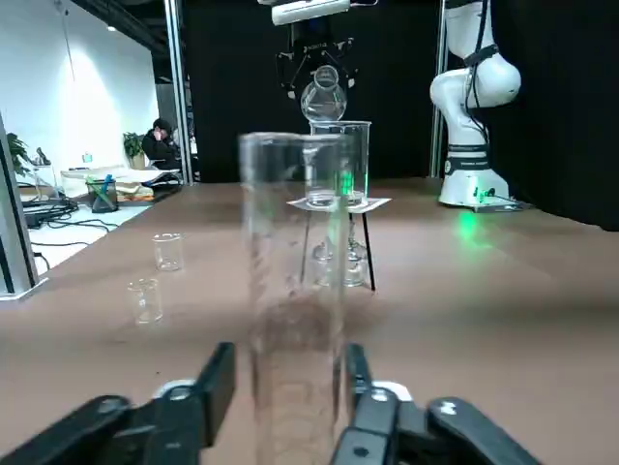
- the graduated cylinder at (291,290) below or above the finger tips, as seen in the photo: above
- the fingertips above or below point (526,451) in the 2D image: above
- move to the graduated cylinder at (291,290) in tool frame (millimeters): 3 right, then 38 up, then 32 back
